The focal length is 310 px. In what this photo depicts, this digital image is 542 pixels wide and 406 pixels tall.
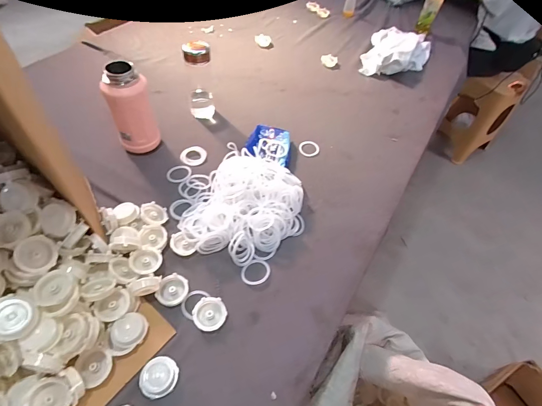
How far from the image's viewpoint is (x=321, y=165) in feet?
2.788

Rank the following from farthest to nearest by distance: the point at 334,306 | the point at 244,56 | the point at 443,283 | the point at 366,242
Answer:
the point at 443,283 → the point at 244,56 → the point at 366,242 → the point at 334,306

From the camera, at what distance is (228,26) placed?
1296 mm

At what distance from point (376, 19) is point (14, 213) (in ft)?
5.277

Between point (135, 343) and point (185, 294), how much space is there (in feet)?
0.370

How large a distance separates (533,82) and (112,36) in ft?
7.297

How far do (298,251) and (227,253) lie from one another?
0.153m

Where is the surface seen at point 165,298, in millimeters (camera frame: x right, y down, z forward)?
(-202, 182, 598)

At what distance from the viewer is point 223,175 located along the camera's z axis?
0.729 metres

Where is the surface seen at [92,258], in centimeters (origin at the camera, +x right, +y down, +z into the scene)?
(-32.2, 9.9, 56.3)

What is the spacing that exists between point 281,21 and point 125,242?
1217 millimetres

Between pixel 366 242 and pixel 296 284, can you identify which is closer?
pixel 296 284

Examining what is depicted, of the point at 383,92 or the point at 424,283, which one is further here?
the point at 424,283

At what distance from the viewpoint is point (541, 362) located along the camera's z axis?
1470 mm

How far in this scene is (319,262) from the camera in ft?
2.193

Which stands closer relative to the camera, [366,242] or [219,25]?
[366,242]

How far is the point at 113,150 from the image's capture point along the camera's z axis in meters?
0.846

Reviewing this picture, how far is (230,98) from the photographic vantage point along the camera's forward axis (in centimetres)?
101.4

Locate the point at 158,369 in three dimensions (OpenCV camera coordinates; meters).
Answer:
(-0.181, 0.268, 0.504)

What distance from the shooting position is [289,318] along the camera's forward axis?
590mm

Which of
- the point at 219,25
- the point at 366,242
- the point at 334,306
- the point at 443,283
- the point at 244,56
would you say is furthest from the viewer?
the point at 443,283

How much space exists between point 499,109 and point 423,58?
876 millimetres

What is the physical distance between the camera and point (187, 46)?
799mm
